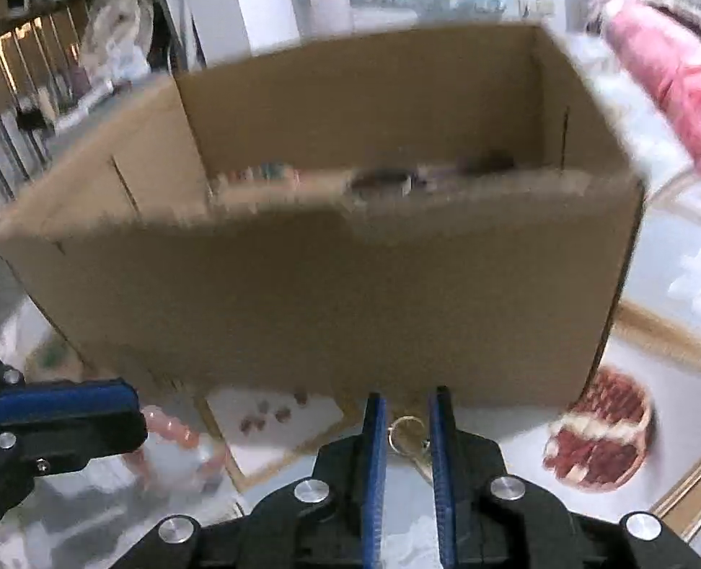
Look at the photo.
1. Estimate the true distance between the spot at pixel (414, 88) and the spot at pixel (203, 187).
around 20.6 cm
2. How far apart are the spot at pixel (252, 125) and the spot at pixel (115, 511) in real space, point to point?
around 29.3 cm
3. Given the spot at pixel (469, 102) and the spot at pixel (203, 187), return the one farther from the camera.
the spot at pixel (203, 187)
4. State how much farther from the camera the spot at pixel (694, 11) is than the spot at pixel (115, 511).
around 28.0 cm
5. camera to the spot at pixel (252, 125) longer than camera to the spot at pixel (414, 88)?
yes
6. Depth estimate for the spot at pixel (144, 150), please.
around 30.7 cm
7. Based on this photo, what's the distance between the spot at pixel (469, 102) and the spot at pixel (144, 150)?
around 24.5 cm
